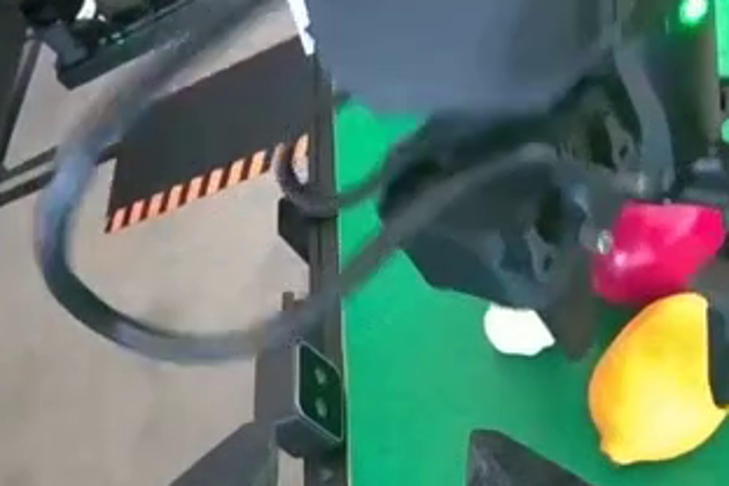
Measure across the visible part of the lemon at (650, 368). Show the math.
Real size: about 5.7 cm
Edge pixels: (639, 314), (669, 458)
Size in pixels = sqrt((669 - 639)^2 + (458 - 314)^2) = 147 px
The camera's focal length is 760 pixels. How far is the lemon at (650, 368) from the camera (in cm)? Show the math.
Depth = focal length * real size / size in pixels = 760 * 5.7 / 147 = 29.5 cm
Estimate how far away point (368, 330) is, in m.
0.41
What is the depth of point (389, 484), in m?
0.36
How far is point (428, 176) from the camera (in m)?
0.21
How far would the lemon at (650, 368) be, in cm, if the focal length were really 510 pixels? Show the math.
Depth = focal length * real size / size in pixels = 510 * 5.7 / 147 = 19.8 cm
